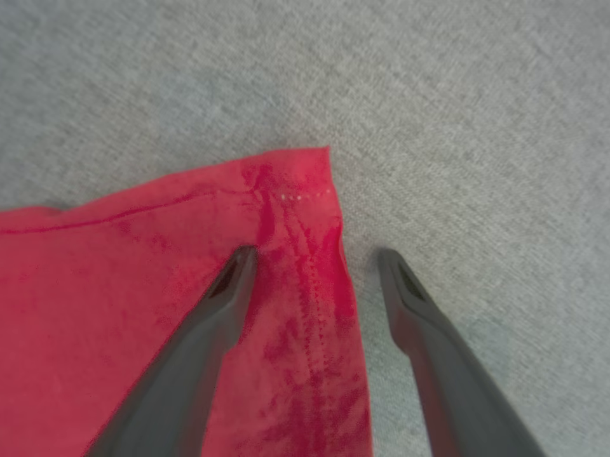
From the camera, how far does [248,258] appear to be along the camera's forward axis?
0.089 m

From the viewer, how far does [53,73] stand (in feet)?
0.265

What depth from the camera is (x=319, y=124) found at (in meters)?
0.092

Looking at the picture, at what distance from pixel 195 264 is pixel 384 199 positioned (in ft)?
0.200

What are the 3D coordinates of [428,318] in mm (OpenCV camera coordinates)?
(30, 22, 77)

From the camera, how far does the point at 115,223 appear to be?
87 mm

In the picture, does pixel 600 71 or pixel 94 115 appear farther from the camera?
pixel 600 71

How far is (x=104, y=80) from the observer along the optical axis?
0.083 metres

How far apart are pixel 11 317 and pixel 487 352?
157 millimetres

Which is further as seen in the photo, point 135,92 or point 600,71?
point 600,71

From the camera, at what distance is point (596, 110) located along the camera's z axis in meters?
0.107

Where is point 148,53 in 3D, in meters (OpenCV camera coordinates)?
(-0.043, -0.047, 0.083)

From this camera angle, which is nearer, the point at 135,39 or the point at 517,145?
the point at 135,39

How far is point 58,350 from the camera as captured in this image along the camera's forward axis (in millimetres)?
90

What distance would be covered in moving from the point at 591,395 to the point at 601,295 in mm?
46

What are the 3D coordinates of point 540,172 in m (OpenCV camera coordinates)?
(0.081, -0.019, 0.106)

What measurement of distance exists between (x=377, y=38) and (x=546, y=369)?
0.452 feet

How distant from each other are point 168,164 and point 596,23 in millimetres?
151

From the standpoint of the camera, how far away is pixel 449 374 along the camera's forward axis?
2.58 inches

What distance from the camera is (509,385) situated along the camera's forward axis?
0.121 metres

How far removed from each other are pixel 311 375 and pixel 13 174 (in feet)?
0.351
